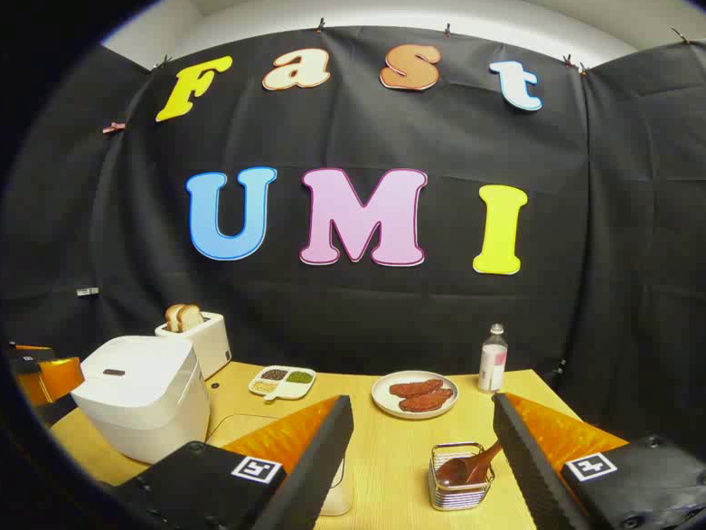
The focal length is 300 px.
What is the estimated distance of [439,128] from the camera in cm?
78.5

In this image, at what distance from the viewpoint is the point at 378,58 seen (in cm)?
76.8

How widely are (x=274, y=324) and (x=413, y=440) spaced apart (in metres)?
0.573

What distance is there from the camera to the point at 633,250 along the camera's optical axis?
0.559 metres

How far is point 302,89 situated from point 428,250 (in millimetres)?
727

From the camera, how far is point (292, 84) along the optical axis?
0.765 m

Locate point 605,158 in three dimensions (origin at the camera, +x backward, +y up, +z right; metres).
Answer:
(-0.652, 0.449, 0.846)

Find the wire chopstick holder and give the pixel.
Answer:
(460, 494)

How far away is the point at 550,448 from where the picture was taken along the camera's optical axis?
0.065 meters

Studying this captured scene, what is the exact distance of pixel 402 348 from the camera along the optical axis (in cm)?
83.9

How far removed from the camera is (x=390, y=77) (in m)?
0.772

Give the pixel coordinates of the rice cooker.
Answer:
(141, 395)

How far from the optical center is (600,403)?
0.575m

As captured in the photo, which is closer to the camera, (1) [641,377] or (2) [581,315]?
(1) [641,377]

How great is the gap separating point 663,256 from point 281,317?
3.829 feet

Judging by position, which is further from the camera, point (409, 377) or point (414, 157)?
point (414, 157)

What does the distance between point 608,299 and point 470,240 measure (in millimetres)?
525

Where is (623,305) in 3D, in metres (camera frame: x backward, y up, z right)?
(-0.581, -0.140, 0.808)

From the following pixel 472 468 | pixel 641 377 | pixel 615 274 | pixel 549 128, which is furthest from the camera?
pixel 549 128
